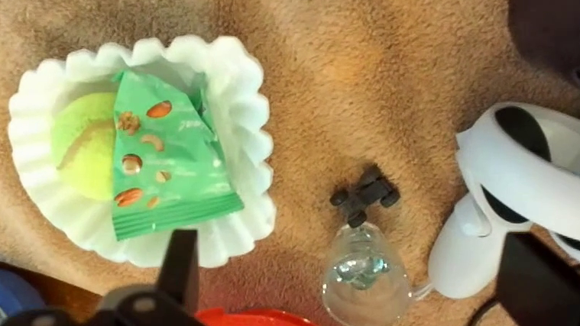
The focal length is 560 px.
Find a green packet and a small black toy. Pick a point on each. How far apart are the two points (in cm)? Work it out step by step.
Green packet: at (170, 179), depth ≈ 31.3 cm
Small black toy: at (374, 189), depth ≈ 34.3 cm
Difference in the image plane ≈ 12.1 cm
Depth difference = 34.3 - 31.3 = 3.0 cm
Straight-line distance = √(difference in the image plane² + depth difference²) = √(12.1² + 3.0²) = 12.5 cm
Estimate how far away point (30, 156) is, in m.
0.341
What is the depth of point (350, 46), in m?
0.320
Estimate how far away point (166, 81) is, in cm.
30.8
